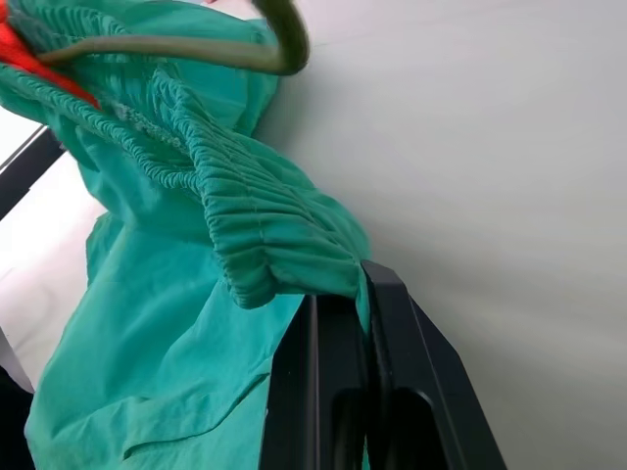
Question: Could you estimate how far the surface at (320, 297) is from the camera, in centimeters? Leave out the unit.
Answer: 7.0

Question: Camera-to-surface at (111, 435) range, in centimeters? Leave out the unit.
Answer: 17.5

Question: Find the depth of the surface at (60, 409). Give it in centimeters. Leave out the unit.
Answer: 19.9

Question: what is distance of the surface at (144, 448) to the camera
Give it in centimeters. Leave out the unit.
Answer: 16.3

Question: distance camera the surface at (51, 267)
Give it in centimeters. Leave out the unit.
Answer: 35.9

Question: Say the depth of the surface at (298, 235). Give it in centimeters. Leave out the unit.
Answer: 7.5

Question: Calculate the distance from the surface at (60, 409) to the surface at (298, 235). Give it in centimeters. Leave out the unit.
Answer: 20.0

